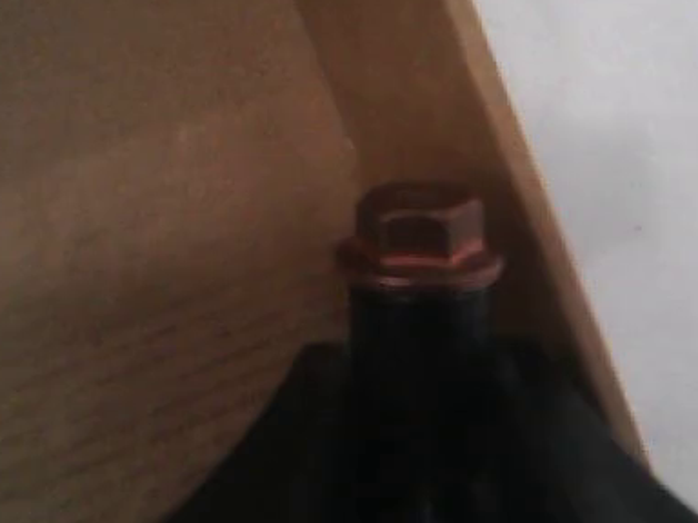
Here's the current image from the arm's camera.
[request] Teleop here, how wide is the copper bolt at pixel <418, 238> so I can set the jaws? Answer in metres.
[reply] 0.016 metres
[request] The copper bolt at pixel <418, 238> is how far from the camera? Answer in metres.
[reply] 0.103 metres
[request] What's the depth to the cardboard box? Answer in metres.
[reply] 0.164 metres
